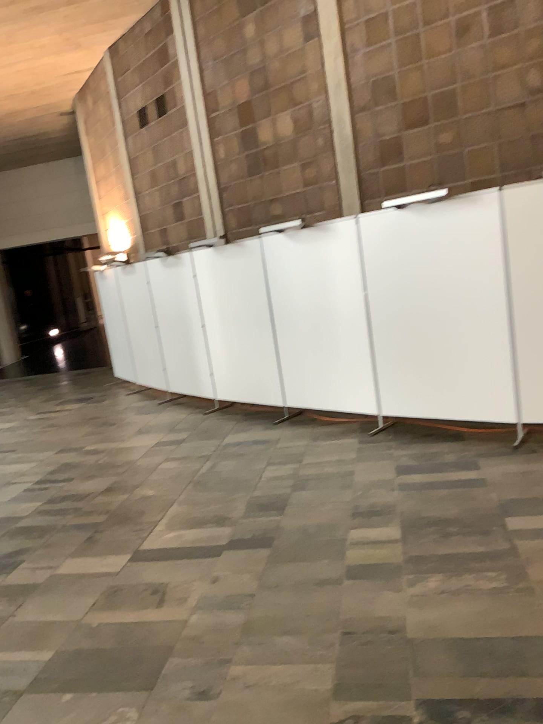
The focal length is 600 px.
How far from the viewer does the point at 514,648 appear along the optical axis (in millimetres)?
2422

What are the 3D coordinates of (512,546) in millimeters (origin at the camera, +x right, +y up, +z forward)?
(1291, -1024, 3209)

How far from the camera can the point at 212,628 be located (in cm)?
288

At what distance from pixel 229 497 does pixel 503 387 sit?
2.32m

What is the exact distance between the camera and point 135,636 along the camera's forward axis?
290 cm

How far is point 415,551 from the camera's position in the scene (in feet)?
10.8

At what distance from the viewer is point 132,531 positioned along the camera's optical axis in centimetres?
413

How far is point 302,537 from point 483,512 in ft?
3.63

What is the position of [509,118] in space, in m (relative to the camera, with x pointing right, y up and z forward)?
(1.84, 1.82, 4.64)

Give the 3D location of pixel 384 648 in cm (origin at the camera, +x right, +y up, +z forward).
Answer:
(49, -124, 255)

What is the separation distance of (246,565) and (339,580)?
1.91 ft

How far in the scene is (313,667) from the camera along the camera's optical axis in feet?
8.22

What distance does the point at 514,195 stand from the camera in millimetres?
4422

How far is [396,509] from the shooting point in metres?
3.86

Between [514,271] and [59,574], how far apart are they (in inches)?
149

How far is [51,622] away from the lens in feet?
10.3
